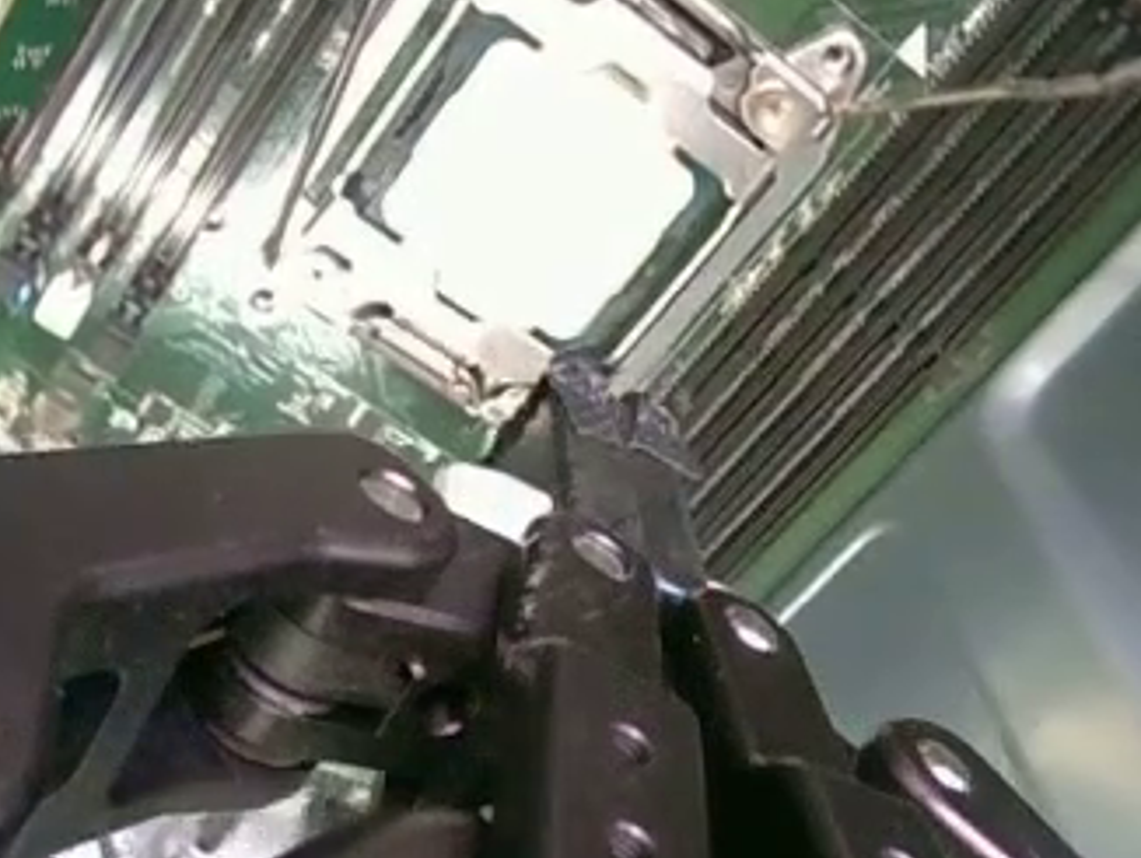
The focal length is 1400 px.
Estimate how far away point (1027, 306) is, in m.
0.254
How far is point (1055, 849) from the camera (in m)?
0.112
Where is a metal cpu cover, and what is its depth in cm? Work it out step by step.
Location: (572, 141)
Opposite edges: (389, 10), (708, 272)
Apparent size = √((708 - 389)² + (272 - 10)²) = 413 px
True size ≈ 7.1 cm
Distance from the camera = focal length × true size / apparent size = 1400 × 7.1 / 413 = 24.1 cm
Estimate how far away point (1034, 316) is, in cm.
25.5
